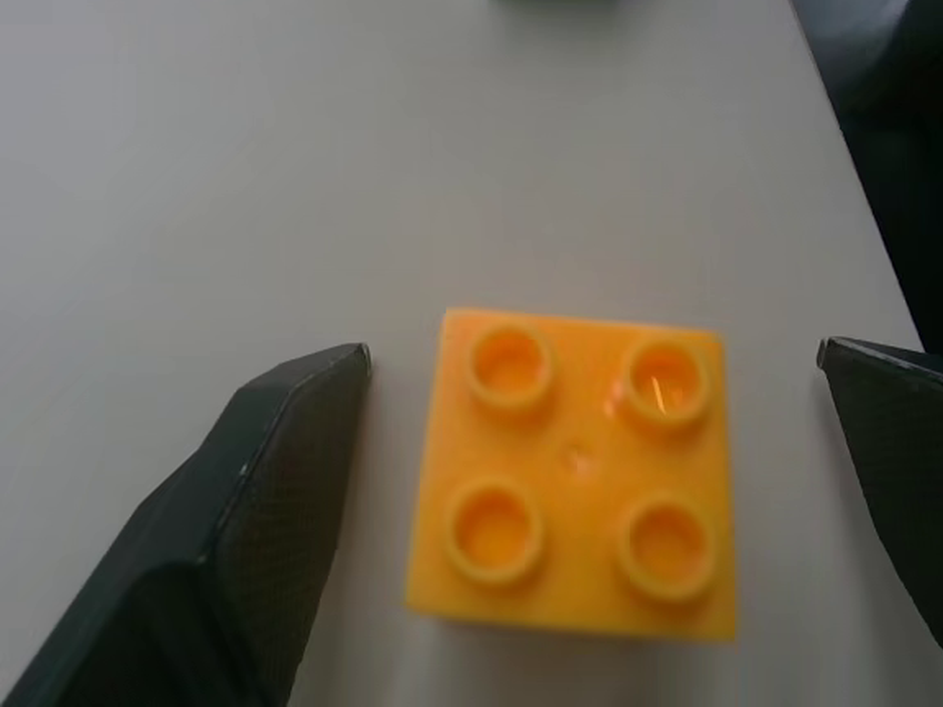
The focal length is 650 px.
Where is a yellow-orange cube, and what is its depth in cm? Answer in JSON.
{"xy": [573, 473], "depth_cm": 7.1}
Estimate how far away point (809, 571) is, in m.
0.089
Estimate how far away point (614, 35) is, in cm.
13.4
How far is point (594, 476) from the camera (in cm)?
7.1
